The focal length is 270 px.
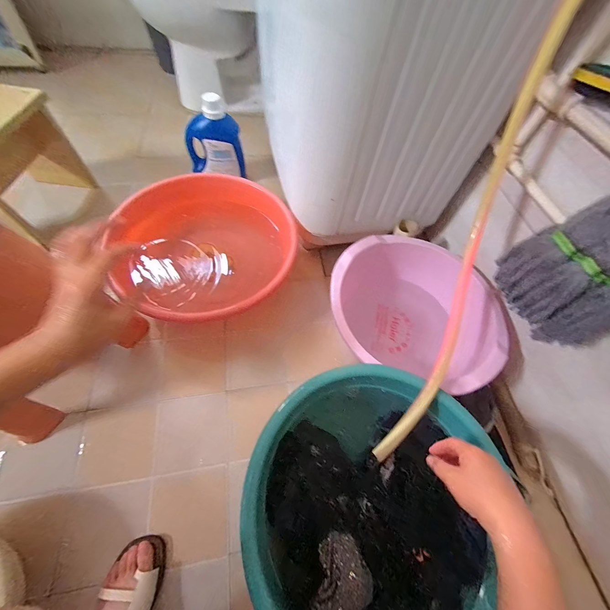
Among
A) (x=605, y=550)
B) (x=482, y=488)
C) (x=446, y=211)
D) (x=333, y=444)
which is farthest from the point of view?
(x=446, y=211)

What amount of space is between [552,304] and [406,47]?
0.464 m

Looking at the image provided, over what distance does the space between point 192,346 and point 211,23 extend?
119.8 cm

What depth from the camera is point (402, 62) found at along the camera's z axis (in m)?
0.422

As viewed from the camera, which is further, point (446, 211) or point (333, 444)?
point (446, 211)

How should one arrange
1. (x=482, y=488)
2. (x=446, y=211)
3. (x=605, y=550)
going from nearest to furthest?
1. (x=482, y=488)
2. (x=605, y=550)
3. (x=446, y=211)

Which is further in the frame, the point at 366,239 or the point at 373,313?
the point at 373,313

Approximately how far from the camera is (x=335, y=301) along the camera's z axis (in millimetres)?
594

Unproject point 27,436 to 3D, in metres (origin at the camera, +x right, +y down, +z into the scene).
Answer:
(-0.565, 0.268, 0.543)

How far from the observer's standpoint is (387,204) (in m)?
0.676

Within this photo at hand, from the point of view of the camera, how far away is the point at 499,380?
0.673 metres

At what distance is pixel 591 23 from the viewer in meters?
0.423

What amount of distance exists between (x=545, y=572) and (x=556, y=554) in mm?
522

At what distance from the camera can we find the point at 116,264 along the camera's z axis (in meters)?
0.694

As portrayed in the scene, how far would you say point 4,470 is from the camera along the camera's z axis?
1.724 ft

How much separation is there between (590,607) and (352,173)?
986 mm

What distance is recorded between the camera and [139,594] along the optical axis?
437mm

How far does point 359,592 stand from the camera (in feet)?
1.237

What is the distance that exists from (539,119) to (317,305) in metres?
0.589

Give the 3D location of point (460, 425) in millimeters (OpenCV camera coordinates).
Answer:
(284, 220, 487)

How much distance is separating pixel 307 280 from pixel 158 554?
0.646 metres

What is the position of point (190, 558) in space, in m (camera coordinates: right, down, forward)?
(-0.216, 0.475, 0.502)

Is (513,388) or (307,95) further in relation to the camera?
(513,388)
